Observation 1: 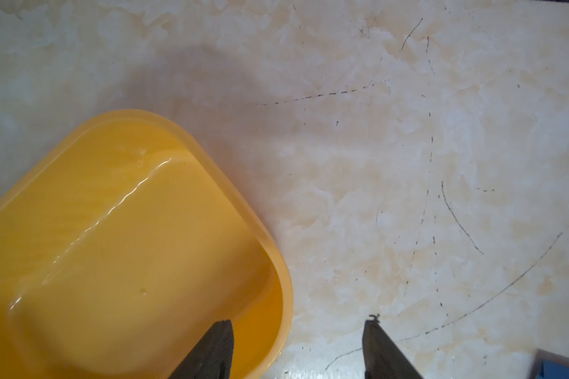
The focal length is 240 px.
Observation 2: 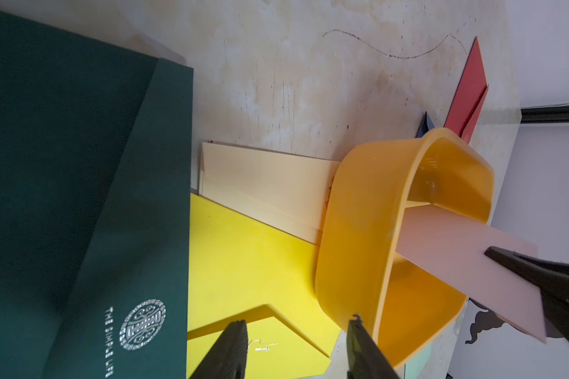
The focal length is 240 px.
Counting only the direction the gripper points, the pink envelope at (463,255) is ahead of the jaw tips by 96 mm.
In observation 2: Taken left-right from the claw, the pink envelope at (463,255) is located 145 mm to the right.
